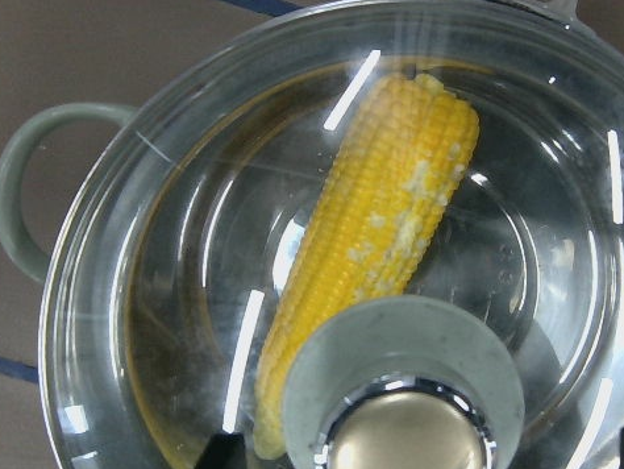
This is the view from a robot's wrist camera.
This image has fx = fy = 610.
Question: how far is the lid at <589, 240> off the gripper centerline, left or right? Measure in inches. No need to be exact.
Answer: Right by 3 inches.

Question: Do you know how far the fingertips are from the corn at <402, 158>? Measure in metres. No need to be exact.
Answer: 0.11 metres.

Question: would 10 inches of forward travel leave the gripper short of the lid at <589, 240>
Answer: Nope.

